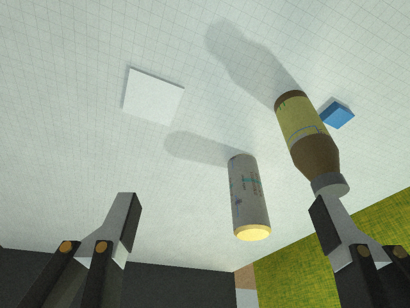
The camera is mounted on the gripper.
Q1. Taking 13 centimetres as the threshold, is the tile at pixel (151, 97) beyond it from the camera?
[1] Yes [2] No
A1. 1

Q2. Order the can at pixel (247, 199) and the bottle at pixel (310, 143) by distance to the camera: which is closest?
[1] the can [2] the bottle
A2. 2

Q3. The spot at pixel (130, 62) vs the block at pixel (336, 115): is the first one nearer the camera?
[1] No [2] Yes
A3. 2

